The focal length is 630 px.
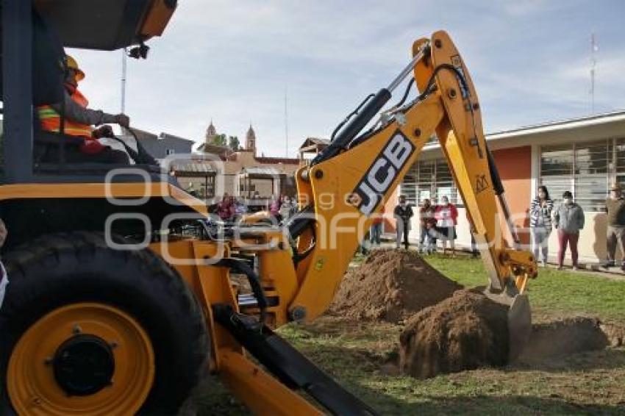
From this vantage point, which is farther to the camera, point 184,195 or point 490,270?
point 490,270

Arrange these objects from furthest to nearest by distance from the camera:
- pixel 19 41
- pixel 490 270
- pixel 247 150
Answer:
pixel 247 150 → pixel 490 270 → pixel 19 41

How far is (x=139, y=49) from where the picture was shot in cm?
444

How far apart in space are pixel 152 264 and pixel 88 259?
0.33m

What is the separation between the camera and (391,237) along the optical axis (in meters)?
21.7

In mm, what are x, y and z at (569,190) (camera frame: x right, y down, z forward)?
(6080, -409, 14836)

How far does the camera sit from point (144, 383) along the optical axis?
11.1 feet

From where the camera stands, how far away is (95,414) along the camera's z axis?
330cm

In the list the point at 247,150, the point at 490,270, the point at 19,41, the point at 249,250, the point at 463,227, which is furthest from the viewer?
the point at 247,150

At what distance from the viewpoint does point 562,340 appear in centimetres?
636

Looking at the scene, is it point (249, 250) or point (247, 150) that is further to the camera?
point (247, 150)

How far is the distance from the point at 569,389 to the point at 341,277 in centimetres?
213

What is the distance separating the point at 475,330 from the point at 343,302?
322 cm

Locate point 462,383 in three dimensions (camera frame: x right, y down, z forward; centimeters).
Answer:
(124, 145, 520)

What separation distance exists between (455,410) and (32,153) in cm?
331

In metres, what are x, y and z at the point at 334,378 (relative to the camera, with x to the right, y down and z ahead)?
(0.19, 1.46, 5.38)

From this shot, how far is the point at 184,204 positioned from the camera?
3615mm

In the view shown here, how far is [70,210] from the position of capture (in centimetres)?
364

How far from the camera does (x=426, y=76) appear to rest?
5.28 meters

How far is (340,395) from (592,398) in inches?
89.5

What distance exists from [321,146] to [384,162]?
0.97 m

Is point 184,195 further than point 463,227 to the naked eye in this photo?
No

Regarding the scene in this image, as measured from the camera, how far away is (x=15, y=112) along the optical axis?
10.7 ft
